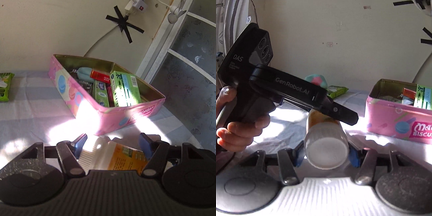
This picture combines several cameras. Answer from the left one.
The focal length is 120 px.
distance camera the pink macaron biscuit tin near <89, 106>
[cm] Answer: 21.8 cm
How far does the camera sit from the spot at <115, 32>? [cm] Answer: 44.9 cm
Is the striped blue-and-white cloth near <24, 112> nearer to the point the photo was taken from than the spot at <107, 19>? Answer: yes
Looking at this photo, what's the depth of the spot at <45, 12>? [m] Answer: 0.256 m
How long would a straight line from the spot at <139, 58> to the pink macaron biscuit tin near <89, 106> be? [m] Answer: 0.538 m
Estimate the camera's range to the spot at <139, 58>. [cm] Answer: 63.6 cm
